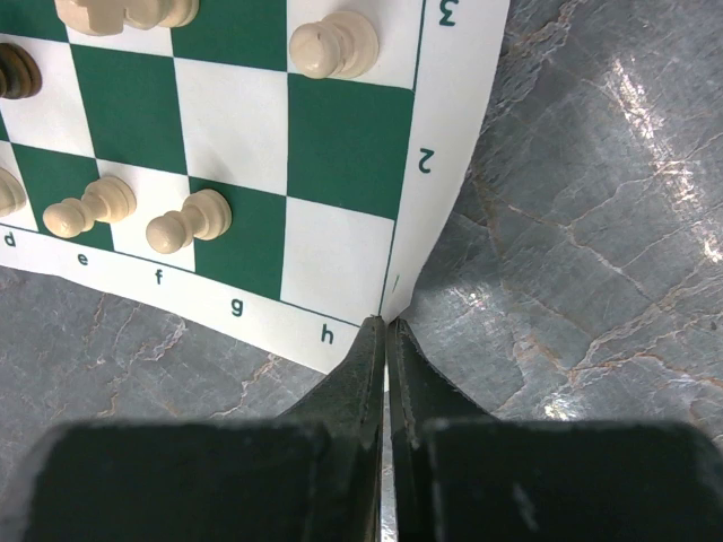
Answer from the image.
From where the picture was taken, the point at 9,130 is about 18.1cm away.
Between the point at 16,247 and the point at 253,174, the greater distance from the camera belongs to the point at 16,247.
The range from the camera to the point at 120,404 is 24.9cm.
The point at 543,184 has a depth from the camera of 13.1cm.
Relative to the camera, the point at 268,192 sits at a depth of 15.7cm.
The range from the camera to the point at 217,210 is 16.1cm.
